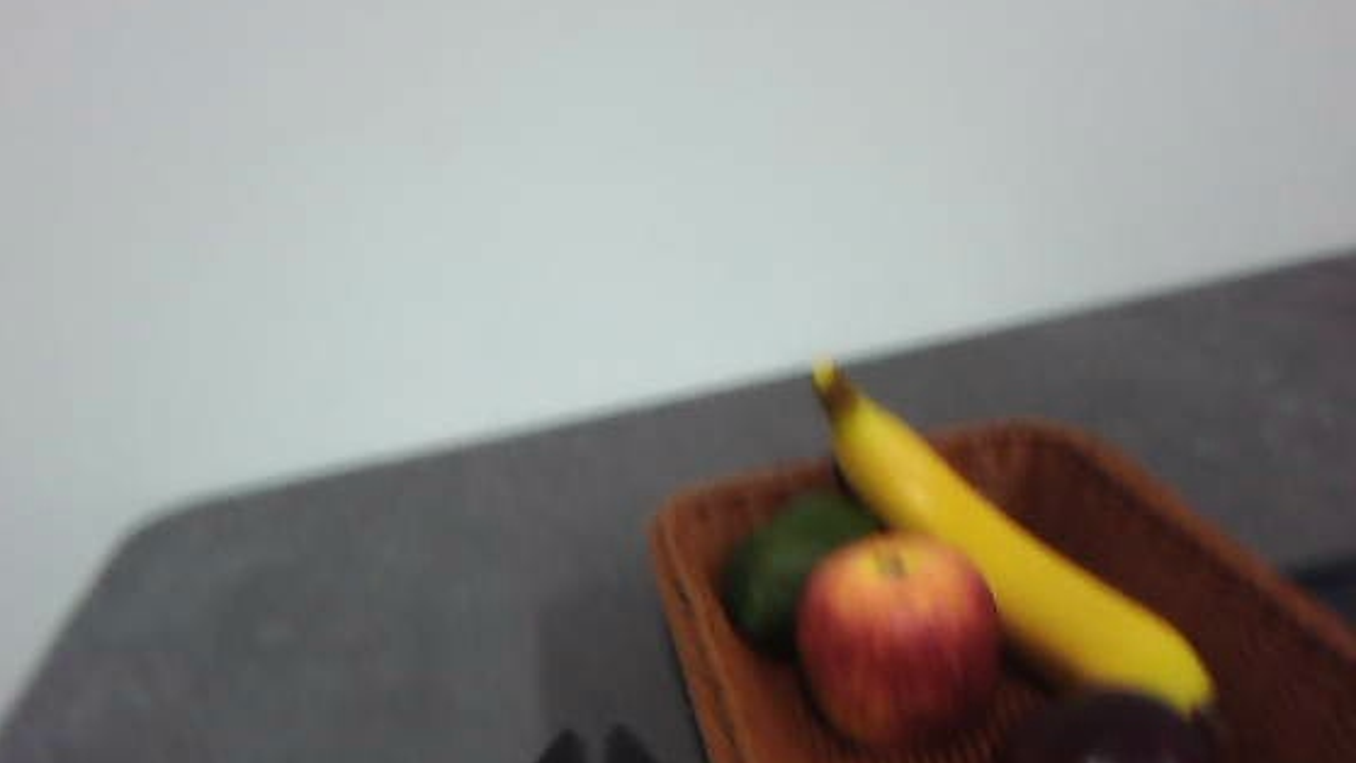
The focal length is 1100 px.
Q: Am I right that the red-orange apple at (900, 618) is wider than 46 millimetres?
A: yes
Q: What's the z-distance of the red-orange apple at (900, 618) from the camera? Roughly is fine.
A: 36 centimetres from the camera.
